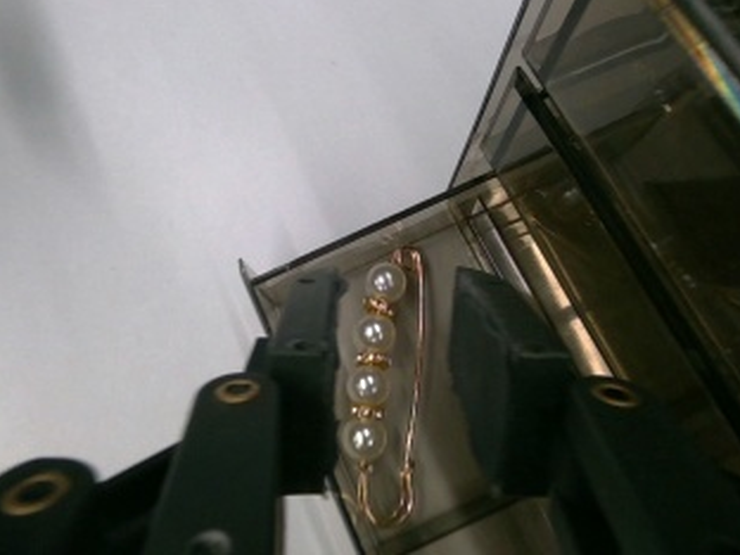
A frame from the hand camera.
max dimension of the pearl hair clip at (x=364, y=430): 75 millimeters
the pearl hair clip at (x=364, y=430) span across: 20 millimeters
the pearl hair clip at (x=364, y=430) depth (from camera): 143 millimeters
